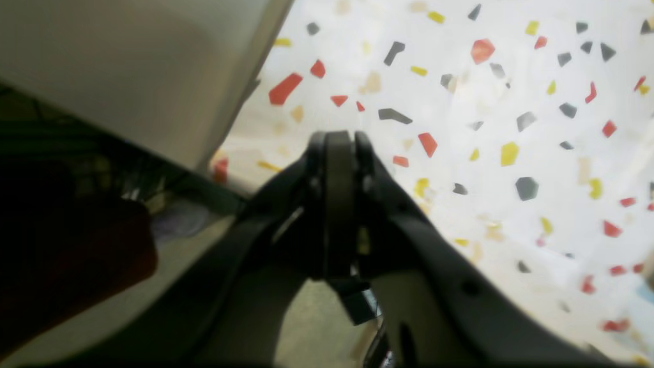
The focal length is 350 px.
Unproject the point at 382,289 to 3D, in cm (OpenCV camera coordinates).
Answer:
(1.5, 2.9, 9.7)

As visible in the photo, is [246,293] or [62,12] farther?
[62,12]

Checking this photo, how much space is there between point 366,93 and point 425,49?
0.041m

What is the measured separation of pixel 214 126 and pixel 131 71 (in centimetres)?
5.4

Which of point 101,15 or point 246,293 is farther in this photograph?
point 101,15

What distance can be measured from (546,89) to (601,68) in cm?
3.4

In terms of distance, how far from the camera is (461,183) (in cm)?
20.1

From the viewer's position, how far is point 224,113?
0.640 ft

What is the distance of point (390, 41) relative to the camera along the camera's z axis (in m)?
0.189

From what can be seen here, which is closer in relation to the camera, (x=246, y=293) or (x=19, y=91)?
(x=246, y=293)

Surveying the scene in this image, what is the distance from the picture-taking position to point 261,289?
7.8cm

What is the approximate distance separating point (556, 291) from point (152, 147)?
0.827 feet

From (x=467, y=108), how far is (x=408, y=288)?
14.9 cm

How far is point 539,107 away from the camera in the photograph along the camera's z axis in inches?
7.65

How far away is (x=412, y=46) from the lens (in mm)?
190

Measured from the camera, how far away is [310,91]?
0.188m

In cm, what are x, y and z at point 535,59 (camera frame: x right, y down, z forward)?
(11.8, -7.0, 19.0)

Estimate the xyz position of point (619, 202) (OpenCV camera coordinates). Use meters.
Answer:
(0.175, 0.011, 0.201)

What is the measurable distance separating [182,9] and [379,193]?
6.46 inches

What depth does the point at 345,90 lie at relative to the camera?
0.191m

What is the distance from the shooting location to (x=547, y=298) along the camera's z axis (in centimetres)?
20.7
